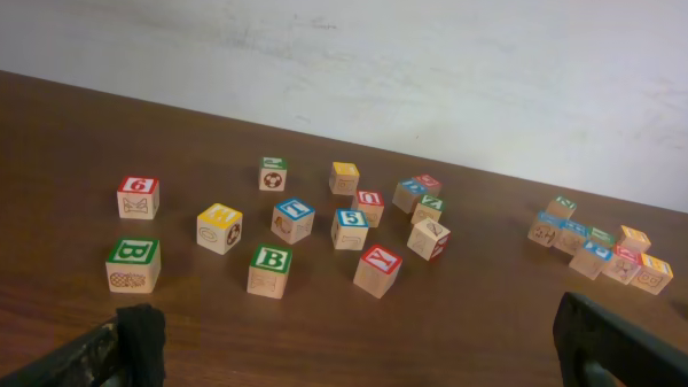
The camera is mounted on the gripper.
[INFO] the wall near (440, 62) distance from viewpoint: 56.0 centimeters
[INFO] farther item, the loose cubes near (271, 269) vs pixel (544, 276): Pixel (544, 276)
[INFO] pixel (34, 193) vs pixel (532, 100) farther: Pixel (532, 100)
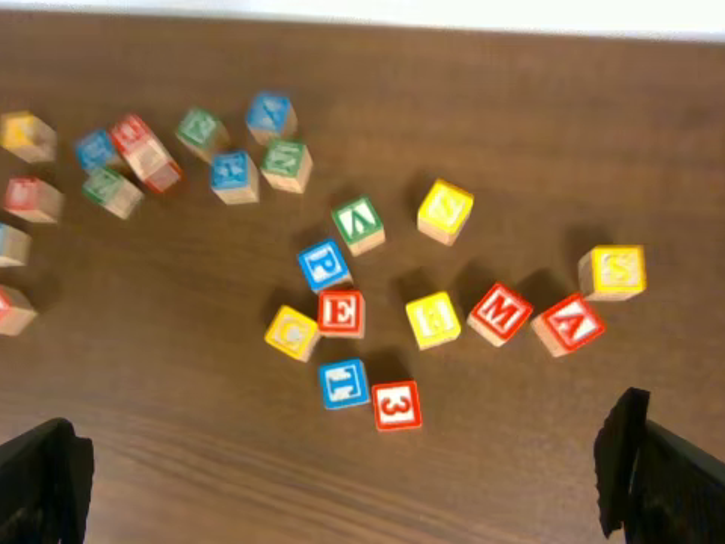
[INFO] pixel (659, 445) distance from viewpoint: 8.5 centimeters
[INFO] farther item, pixel (367, 215) vs pixel (313, 121): Pixel (313, 121)
[INFO] pixel (704, 516) vs the blue cube near (268, 115) farther: The blue cube near (268, 115)
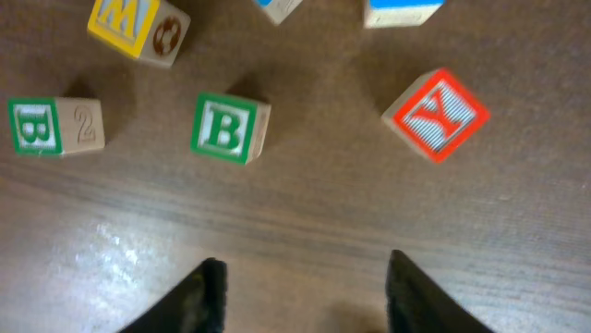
[INFO] the yellow block near (139, 27) distance from viewpoint: 14.1 centimeters
[INFO] farther item, pixel (503, 146) vs pixel (210, 207): Pixel (210, 207)
[INFO] pixel (464, 193) vs pixel (167, 263) farther: Pixel (167, 263)
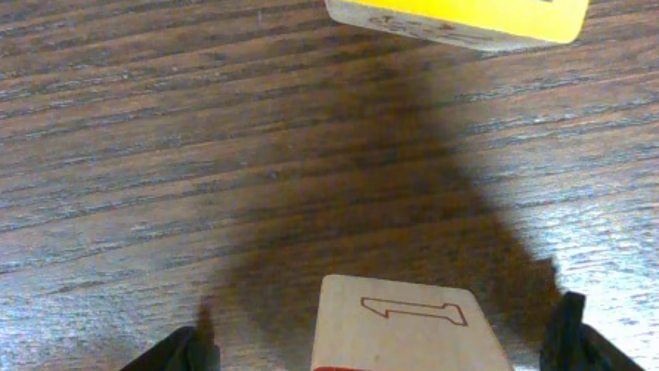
[INFO] the red block near (417, 358) distance from viewpoint: 7.0 centimeters
